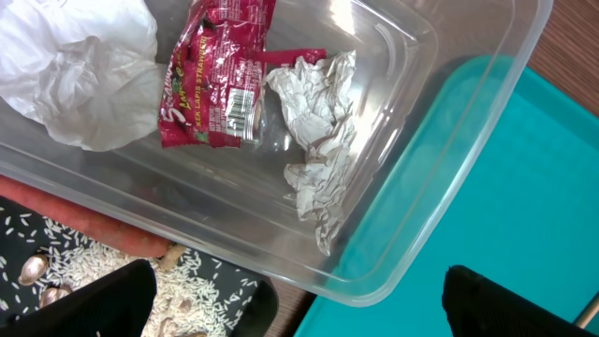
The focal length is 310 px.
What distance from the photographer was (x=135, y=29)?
0.186 m

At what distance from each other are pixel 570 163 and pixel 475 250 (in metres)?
0.119

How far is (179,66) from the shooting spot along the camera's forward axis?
0.185 m

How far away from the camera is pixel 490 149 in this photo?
10.41 inches

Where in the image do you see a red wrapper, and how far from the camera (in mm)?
(216, 75), 199 mm

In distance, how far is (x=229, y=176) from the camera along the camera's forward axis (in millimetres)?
232

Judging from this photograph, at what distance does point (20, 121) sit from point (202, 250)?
5.20 inches

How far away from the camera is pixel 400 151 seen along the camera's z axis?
0.242m

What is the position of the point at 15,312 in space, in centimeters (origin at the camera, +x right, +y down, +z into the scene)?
(-21.4, 10.7, 22.7)

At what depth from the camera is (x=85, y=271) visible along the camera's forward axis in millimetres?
231

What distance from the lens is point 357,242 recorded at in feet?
0.817

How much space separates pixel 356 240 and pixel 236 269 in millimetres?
101

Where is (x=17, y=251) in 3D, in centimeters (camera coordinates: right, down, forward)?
(-20.7, 6.0, 22.0)

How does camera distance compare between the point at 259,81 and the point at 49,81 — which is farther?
the point at 259,81

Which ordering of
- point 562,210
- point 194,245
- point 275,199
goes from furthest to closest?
point 562,210
point 275,199
point 194,245

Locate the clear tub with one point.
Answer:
[440,56]

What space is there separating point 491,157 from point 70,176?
30.1 centimetres

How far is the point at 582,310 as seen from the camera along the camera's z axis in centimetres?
31.4

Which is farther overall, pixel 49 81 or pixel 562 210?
pixel 562 210
